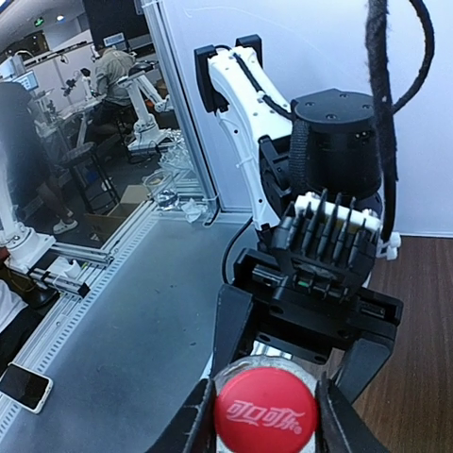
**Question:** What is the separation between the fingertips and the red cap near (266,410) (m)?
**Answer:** 0.017 m

